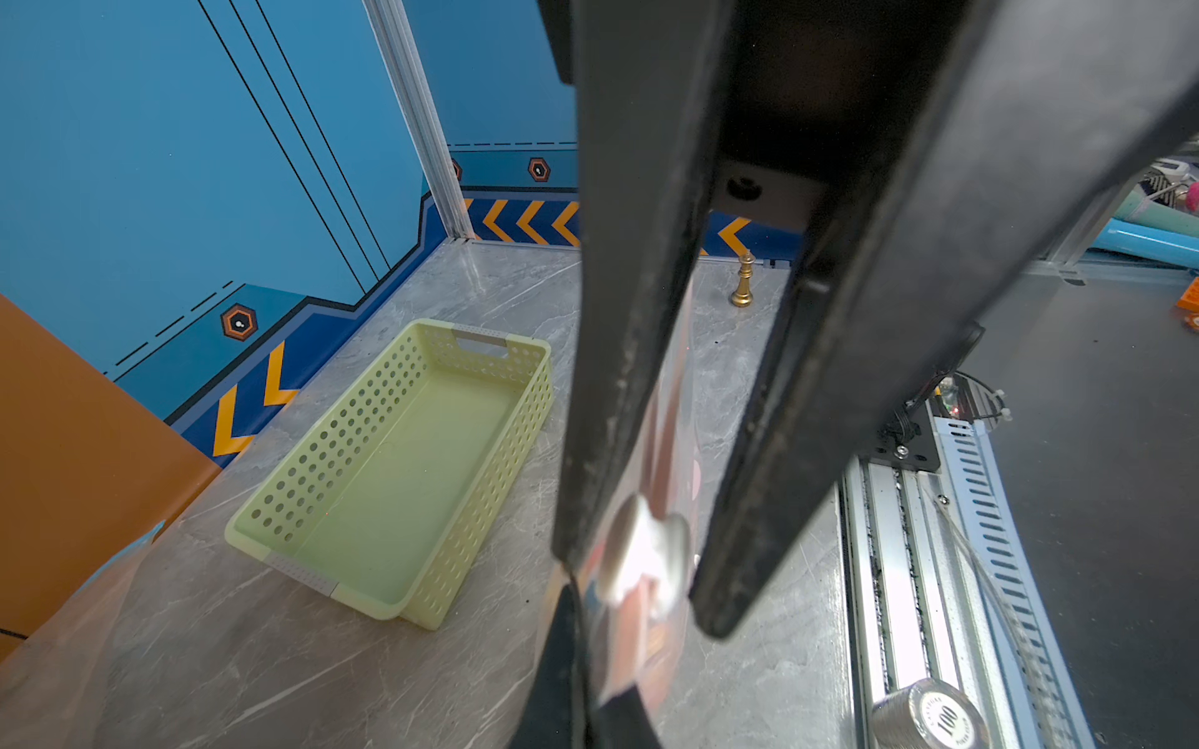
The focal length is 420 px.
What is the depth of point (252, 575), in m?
0.44
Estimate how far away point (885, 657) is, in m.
0.34
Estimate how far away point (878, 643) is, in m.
0.34
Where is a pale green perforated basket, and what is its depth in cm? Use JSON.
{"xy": [372, 510], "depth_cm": 46.6}
